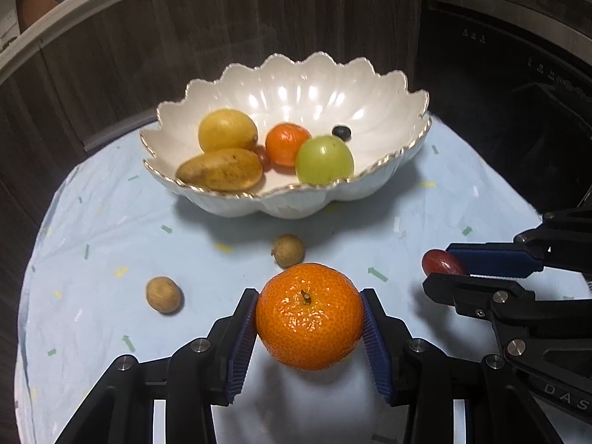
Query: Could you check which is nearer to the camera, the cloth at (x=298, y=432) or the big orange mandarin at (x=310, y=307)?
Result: The big orange mandarin
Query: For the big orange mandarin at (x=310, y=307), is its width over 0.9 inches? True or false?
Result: True
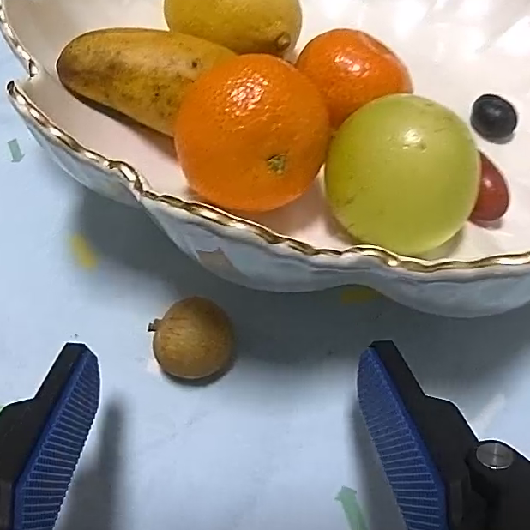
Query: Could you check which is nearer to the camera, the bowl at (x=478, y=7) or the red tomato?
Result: The red tomato
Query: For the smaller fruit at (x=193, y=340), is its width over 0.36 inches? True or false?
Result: True
